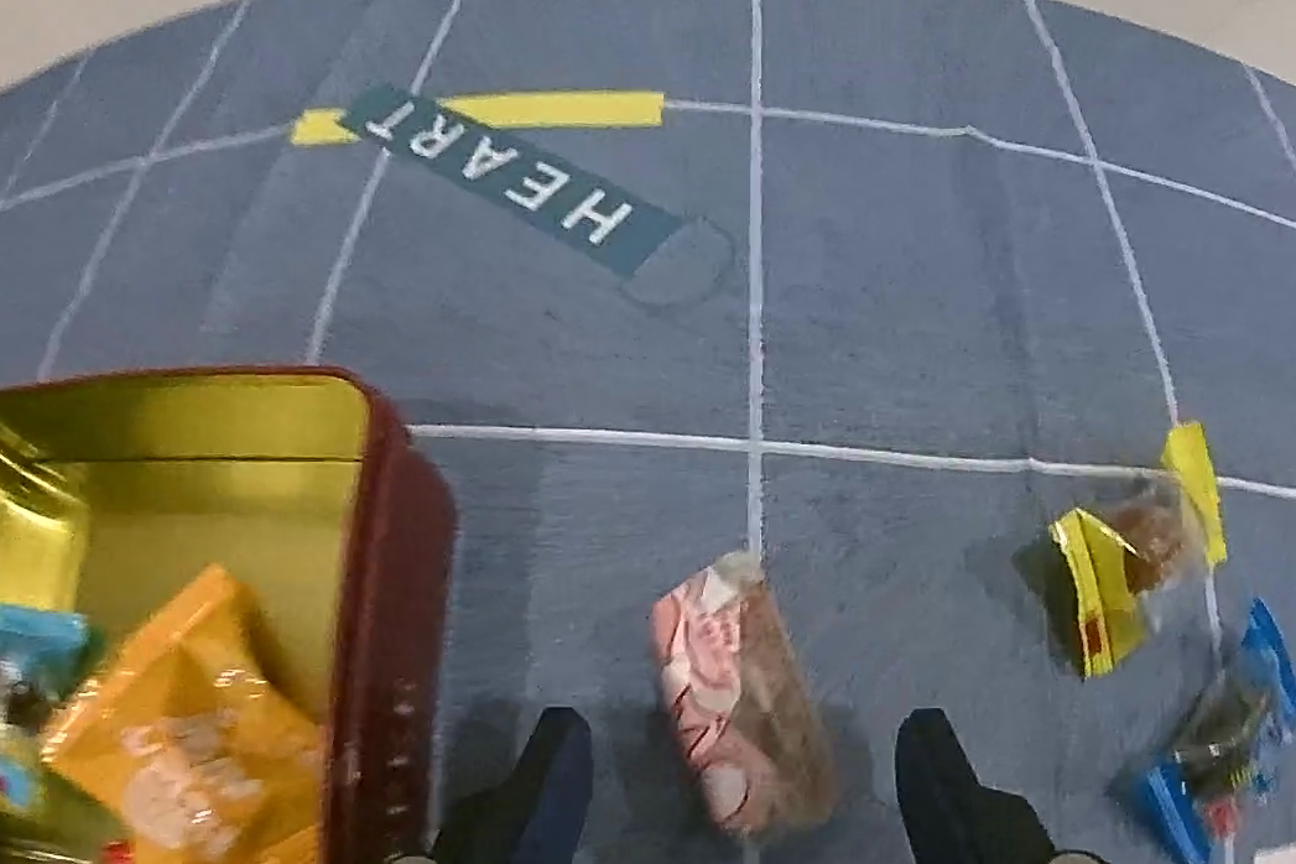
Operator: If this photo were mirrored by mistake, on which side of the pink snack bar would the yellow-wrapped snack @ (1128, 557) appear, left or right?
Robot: left
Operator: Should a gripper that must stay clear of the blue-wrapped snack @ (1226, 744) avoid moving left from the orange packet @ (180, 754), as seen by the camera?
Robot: no
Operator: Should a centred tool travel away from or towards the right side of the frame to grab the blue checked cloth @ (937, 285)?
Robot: towards
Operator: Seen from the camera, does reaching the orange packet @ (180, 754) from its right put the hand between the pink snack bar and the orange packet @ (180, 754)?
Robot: yes
